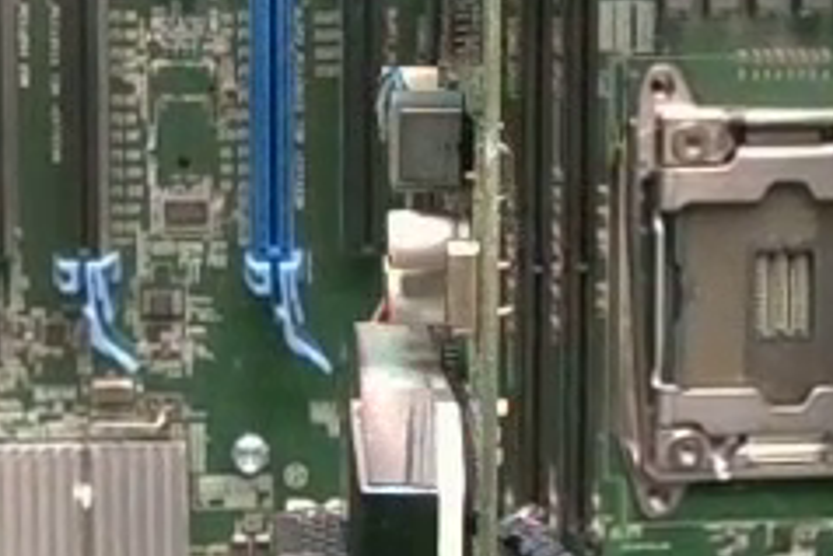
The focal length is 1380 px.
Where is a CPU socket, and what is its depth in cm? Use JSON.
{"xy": [778, 271], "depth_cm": 31.3}
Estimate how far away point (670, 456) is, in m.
0.31
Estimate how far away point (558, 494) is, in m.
0.31
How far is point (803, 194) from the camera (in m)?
0.31
